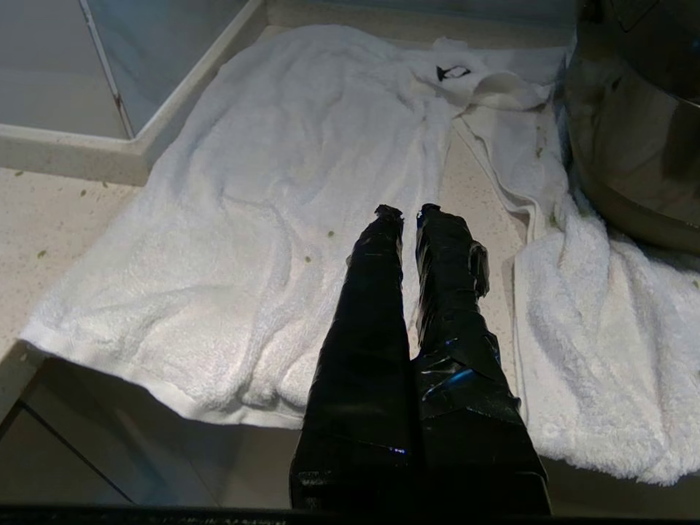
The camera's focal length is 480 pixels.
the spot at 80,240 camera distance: 16.5 inches
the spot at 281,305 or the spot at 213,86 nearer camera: The spot at 281,305
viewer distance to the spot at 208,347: 13.6 inches
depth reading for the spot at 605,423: 12.3 inches
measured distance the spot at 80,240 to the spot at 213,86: 9.7 inches
